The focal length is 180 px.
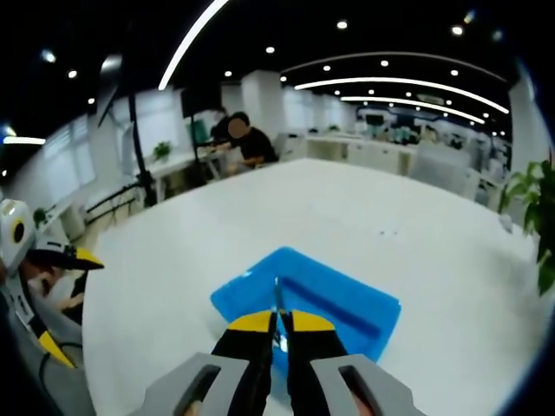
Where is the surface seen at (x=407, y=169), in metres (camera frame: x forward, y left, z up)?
(2.295, -1.992, 0.818)

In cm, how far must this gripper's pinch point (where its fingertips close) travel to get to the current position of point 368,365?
8.4

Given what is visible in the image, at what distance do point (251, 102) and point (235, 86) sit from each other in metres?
1.054

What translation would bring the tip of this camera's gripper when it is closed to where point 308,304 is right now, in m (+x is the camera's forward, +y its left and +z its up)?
(0.090, -0.032, -0.045)

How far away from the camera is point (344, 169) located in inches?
32.39

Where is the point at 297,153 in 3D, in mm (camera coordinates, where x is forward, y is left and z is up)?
(3073, -292, 1194)

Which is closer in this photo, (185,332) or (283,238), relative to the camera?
(185,332)

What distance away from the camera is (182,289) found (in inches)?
9.67

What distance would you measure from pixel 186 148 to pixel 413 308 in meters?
4.471

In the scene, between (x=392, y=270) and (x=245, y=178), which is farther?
(x=245, y=178)

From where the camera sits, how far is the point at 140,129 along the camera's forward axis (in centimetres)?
269.1

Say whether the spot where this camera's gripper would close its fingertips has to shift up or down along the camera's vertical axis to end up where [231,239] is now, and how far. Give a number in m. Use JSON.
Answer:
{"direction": "up", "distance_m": 0.024}

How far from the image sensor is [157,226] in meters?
0.438

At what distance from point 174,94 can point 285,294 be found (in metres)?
4.614

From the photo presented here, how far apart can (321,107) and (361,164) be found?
3.780 m

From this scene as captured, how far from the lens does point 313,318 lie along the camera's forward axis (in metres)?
0.089

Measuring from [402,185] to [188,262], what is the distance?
2.495 ft

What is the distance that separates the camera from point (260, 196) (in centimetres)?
56.6

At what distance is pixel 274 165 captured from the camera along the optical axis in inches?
37.56

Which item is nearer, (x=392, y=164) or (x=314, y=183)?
(x=314, y=183)

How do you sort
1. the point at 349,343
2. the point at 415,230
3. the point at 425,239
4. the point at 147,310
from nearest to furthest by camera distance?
the point at 349,343 → the point at 147,310 → the point at 425,239 → the point at 415,230

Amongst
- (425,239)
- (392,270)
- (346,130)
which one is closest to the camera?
(392,270)

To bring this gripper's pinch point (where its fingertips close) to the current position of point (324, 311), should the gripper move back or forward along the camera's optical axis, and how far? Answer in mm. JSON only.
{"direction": "forward", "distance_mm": 78}

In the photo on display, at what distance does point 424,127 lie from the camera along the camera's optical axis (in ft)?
10.432

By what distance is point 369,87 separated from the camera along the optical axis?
3805 millimetres

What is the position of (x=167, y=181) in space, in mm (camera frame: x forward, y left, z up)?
(2212, 1605, 568)

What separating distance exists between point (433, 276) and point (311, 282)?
21.8 centimetres
